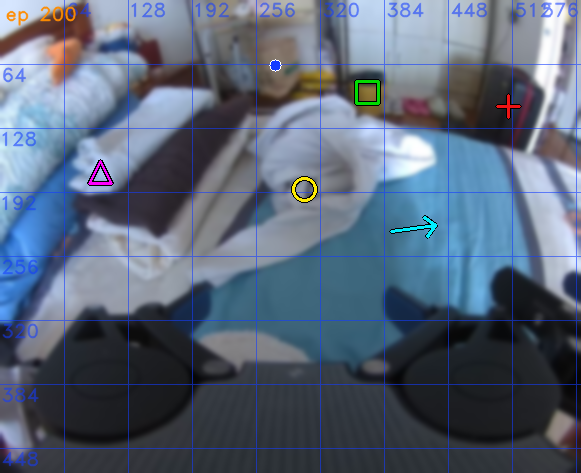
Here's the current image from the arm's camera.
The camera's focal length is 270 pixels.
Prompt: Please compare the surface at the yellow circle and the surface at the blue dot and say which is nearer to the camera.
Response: The surface at the yellow circle.

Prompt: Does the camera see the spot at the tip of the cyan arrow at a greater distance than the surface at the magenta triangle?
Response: Yes.

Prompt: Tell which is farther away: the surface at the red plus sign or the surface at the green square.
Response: The surface at the green square.

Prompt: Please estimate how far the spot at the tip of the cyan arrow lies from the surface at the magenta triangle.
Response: 551 millimetres.

